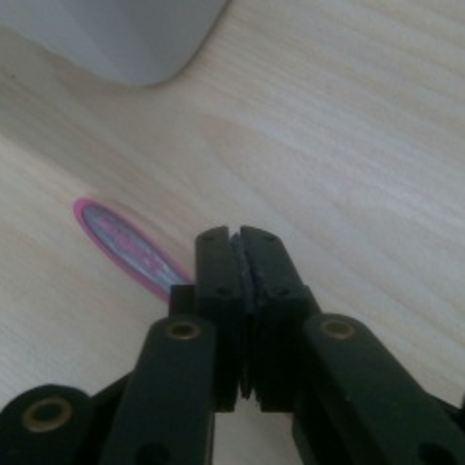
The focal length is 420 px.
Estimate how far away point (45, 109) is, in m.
0.150
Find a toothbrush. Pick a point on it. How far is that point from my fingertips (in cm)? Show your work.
Where the fingertips would meet: at (228, 256), depth ≈ 11.2 cm
Toothbrush: at (119, 237), depth ≈ 14.5 cm
Ahead = object depth - fingertip depth = 14.5 - 11.2 = 3.3 cm
Right of the fingertips ≈ -3.5 cm
Down from the fingertips ≈ -0.5 cm
Distance = √(ahead² + right² + down²) = √(3.3² + (-3.5)² + (-0.5)²) = 4.8 cm
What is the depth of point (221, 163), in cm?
14.1
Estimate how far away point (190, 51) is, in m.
0.141
